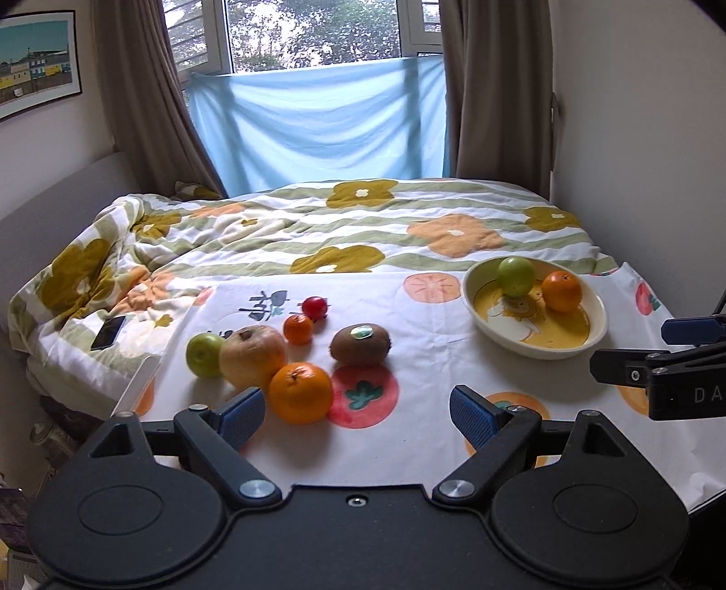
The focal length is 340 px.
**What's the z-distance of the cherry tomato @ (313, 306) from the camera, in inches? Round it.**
Approximately 16in.

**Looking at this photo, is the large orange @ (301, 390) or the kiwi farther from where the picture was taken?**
That's the kiwi.

